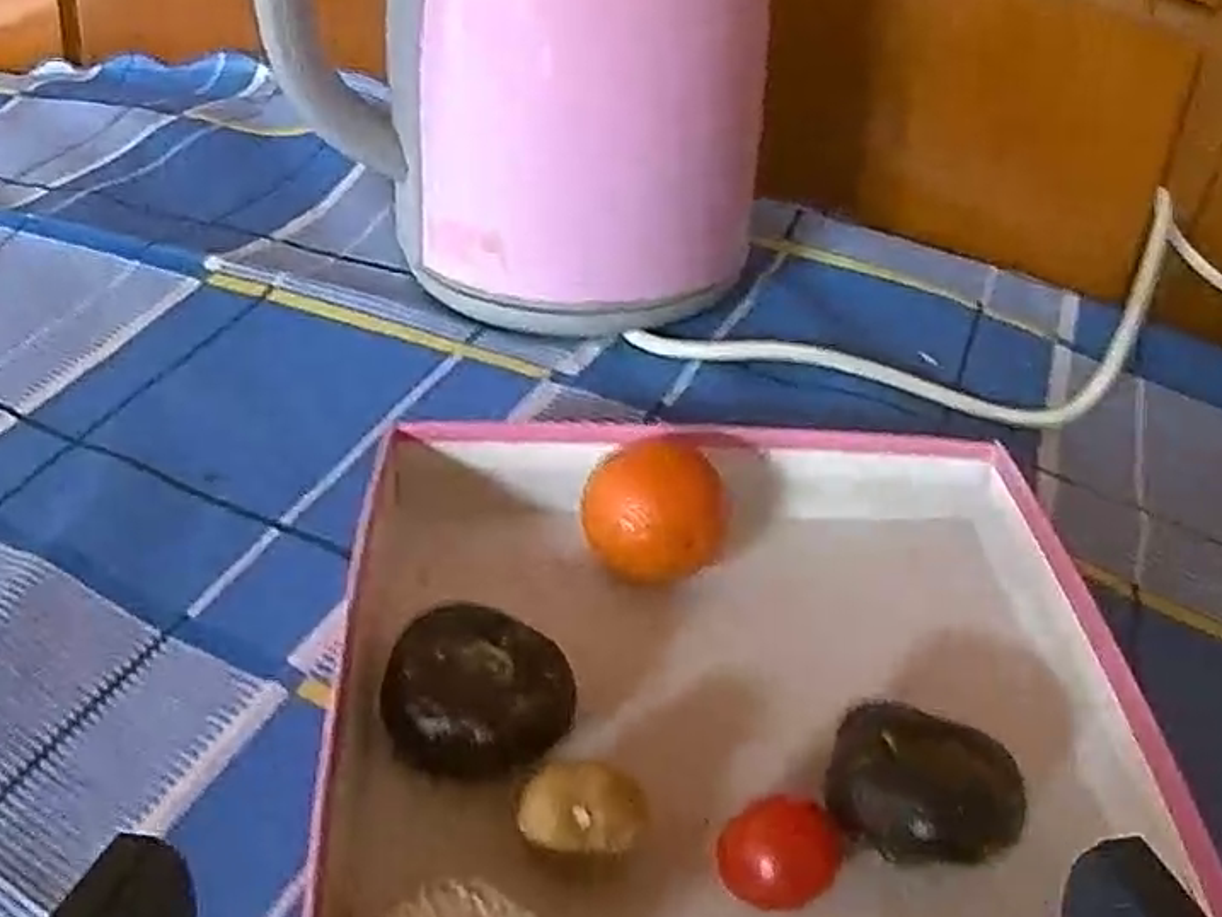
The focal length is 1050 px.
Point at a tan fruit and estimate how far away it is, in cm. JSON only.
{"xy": [580, 808], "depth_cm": 20.7}
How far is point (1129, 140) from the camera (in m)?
0.44
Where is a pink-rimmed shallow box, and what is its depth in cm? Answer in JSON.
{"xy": [1098, 655], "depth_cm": 25.0}
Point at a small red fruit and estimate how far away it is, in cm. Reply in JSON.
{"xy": [781, 851], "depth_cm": 20.5}
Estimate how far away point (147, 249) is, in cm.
43.1
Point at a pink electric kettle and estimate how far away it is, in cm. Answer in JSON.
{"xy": [585, 12], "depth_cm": 31.9}
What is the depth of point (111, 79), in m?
0.63
